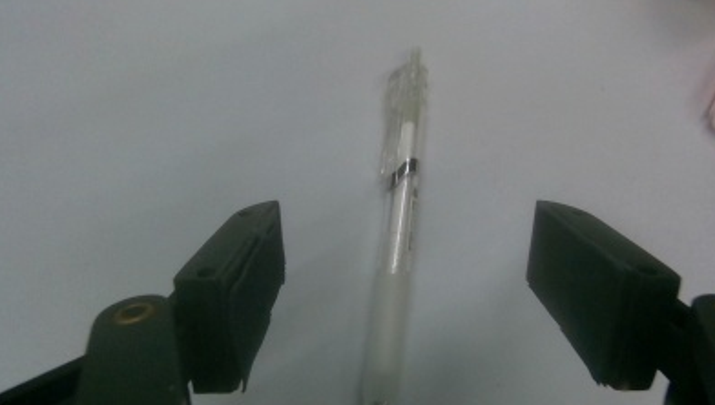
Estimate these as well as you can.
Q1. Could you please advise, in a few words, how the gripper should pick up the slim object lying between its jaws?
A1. Grip it gently around the barrel.

Q2. How far is pixel 559,292 from where the picture was taken? Report lengths in cm. Reply in plain English.
A2. Roughly 8.6 centimetres.

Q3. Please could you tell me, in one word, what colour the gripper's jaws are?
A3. Black

Q4. At what distance from the camera does pixel 307,185 appear? Report lengths in cm. Reply in plain English.
A4. Roughly 14.7 centimetres.

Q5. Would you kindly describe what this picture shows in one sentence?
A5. A clear and white pen with a clip lies on a plain pale surface between the two jaws of a gripper.

Q6. Need depth of the pen at pixel 396,249 from the camera. Report lengths in cm. Reply in plain English.
A6. Somewhere near 14.1 centimetres.

